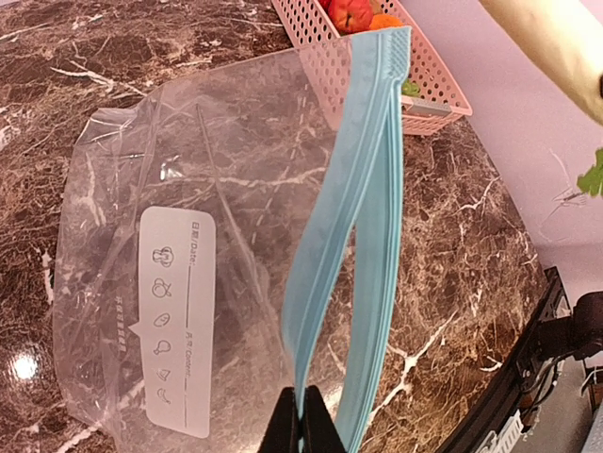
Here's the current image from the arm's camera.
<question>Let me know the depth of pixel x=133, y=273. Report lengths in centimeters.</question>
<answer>22 cm</answer>
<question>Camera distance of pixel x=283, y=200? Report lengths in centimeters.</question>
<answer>28 cm</answer>
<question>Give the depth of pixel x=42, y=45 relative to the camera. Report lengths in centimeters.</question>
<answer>24 cm</answer>
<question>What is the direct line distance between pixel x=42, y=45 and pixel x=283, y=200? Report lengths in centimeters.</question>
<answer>32 cm</answer>
